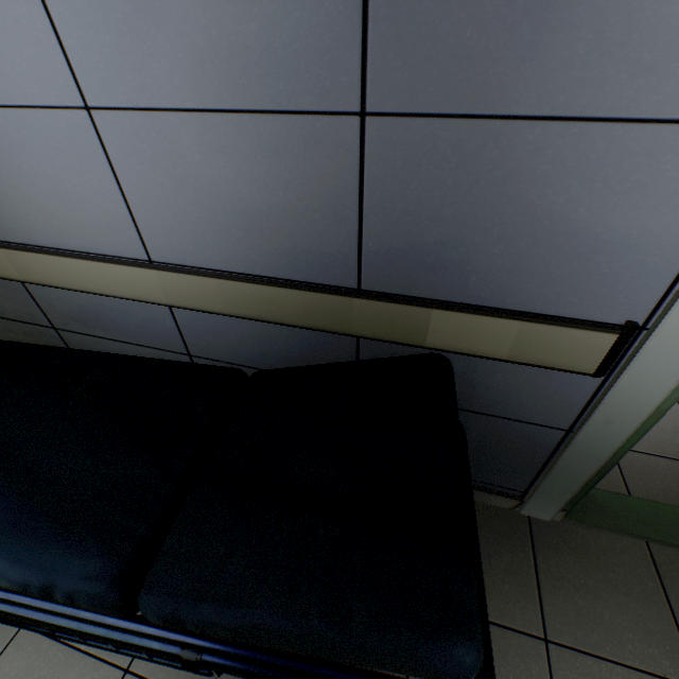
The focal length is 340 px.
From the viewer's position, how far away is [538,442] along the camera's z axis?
136 cm

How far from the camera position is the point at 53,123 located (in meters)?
1.04

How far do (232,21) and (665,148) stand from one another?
3.19 ft

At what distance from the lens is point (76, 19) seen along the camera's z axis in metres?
0.85

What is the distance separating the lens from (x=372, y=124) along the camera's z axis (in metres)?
0.82

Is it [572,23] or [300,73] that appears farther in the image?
[300,73]

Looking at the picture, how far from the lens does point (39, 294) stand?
5.35 ft

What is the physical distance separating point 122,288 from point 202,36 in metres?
0.93

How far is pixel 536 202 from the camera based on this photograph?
83cm

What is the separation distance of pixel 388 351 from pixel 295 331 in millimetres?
369

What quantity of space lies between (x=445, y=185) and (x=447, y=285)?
0.29m

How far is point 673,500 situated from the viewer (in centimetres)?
170

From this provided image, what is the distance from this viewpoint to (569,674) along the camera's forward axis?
1.23m

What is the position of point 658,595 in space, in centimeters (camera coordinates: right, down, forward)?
(132, 106, 140)

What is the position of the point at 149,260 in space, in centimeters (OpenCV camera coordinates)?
(-73, -30, 130)

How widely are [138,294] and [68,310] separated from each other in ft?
1.94

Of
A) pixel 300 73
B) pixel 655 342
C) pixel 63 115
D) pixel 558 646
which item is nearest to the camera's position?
pixel 300 73

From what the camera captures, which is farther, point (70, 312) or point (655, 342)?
point (70, 312)

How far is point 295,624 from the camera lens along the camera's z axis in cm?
63

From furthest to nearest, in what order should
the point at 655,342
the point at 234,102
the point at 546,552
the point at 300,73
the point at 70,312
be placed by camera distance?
the point at 70,312
the point at 546,552
the point at 655,342
the point at 234,102
the point at 300,73

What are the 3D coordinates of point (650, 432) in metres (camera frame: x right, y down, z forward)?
(1.83, 0.55, 2.00)

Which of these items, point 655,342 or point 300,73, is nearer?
point 300,73

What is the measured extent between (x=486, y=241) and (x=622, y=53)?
0.41 m
